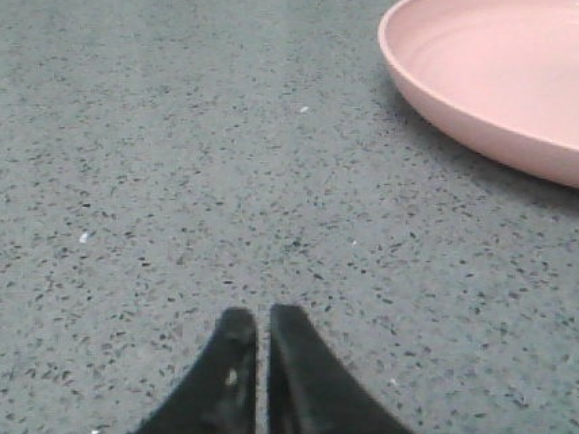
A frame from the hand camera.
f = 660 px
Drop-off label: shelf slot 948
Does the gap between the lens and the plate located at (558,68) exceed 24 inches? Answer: No.
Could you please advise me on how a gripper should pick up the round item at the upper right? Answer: Please pinch it gently by its rim and keep it level as you lift.
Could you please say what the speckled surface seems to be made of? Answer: It seems to be made of granite or a similar speckled stone.
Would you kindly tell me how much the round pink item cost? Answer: I'm sorry, but its price can't be determined from the photo.
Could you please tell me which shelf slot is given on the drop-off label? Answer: Shelf slot 948.
